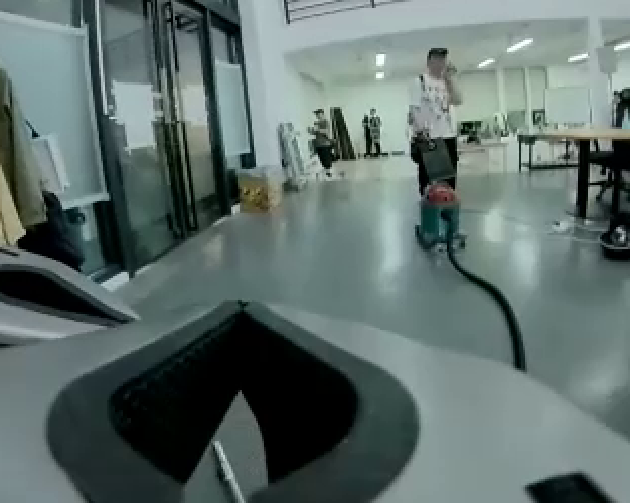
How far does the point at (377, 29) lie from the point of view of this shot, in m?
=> 4.25 meters
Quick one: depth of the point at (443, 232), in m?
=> 2.49 meters
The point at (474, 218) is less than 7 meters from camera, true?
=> yes
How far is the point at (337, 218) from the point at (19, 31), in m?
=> 3.34 meters
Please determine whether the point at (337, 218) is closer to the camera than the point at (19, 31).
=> no
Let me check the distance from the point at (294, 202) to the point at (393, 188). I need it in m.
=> 1.59 meters
